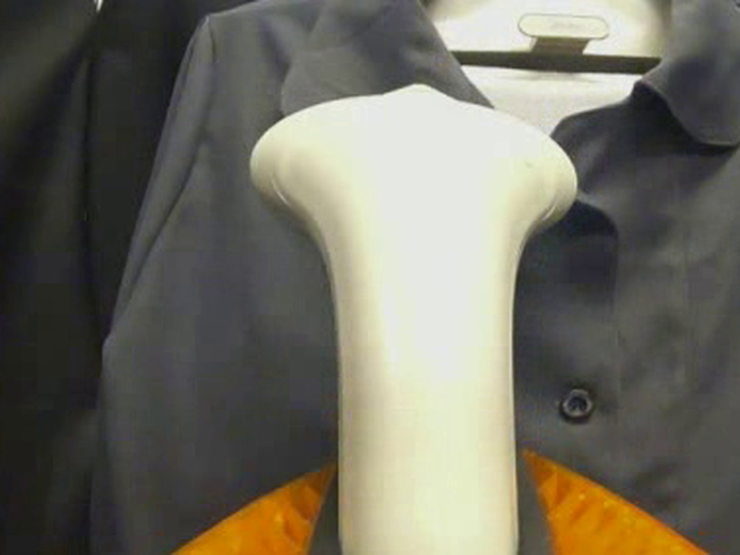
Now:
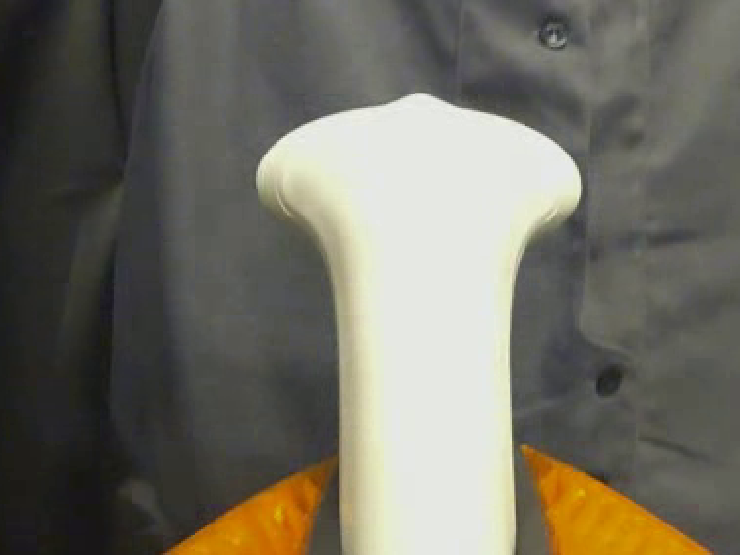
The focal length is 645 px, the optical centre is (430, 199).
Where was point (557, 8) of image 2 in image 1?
[582, 370]
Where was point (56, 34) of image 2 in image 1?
[27, 243]
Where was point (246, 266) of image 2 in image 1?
out of view
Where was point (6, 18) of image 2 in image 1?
out of view
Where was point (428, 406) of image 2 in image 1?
moved
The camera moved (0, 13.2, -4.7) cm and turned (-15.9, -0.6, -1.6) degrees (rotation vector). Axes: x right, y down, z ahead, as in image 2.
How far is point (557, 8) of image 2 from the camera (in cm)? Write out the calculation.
Match in image 1: (582, 370)
Lens distortion: too large to triangulate
Depth by eye ≈ 33.6 cm
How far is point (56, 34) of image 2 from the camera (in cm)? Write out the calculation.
Match in image 1: (27, 243)
Lens distortion: too large to triangulate
Depth by eye ≈ 89.5 cm
